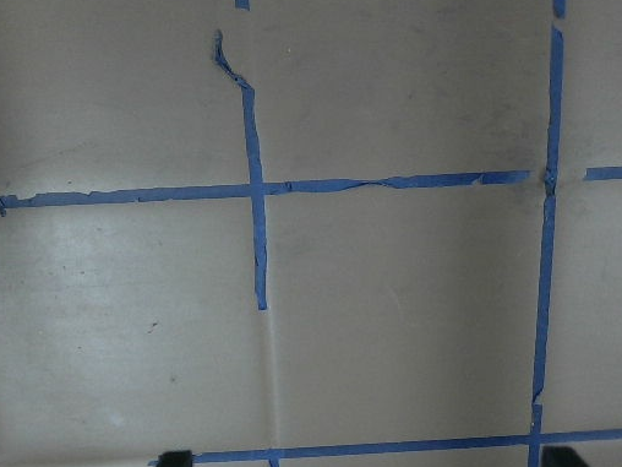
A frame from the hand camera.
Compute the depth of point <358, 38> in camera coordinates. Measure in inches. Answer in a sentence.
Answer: The distance from the camera to point <358, 38> is 17.0 inches.
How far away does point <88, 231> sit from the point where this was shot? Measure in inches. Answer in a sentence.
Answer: The distance between the camera and point <88, 231> comes out to 18.1 inches.
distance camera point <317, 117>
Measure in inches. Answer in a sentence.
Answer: The camera sees point <317, 117> at a depth of 17.4 inches.
